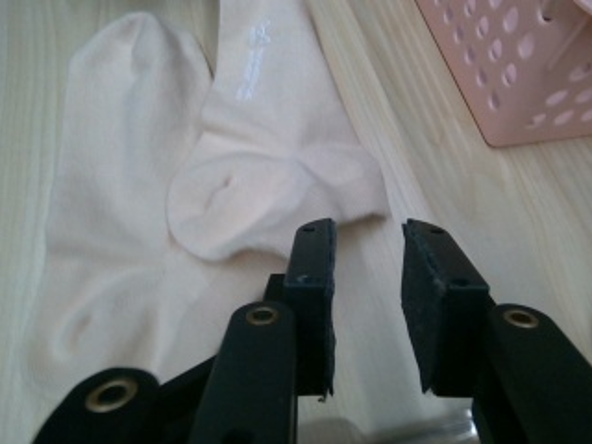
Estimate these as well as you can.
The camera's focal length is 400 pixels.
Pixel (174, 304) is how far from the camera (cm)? 16.0 cm.
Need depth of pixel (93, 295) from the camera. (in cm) 16.2 cm.
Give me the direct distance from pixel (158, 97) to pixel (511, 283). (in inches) 7.4 in.
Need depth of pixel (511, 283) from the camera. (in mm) 164 mm.
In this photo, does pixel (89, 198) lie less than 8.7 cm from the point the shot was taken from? No.
